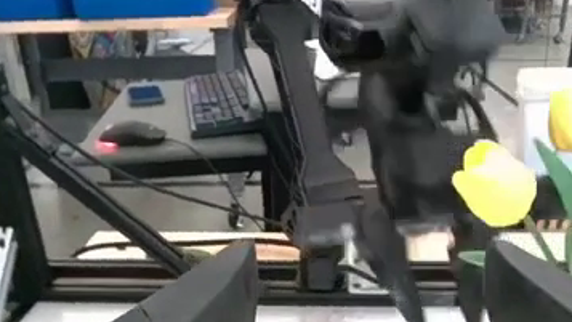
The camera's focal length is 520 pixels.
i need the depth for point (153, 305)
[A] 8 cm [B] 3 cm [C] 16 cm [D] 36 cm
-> A
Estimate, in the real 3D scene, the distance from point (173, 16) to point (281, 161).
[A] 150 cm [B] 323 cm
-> A
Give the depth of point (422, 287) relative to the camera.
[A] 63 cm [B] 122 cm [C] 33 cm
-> A
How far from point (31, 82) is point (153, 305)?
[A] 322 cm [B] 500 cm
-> A
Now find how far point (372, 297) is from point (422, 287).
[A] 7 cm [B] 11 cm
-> A
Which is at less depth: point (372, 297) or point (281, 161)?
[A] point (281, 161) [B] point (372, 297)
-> B
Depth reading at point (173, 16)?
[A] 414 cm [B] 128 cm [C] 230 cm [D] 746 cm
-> C
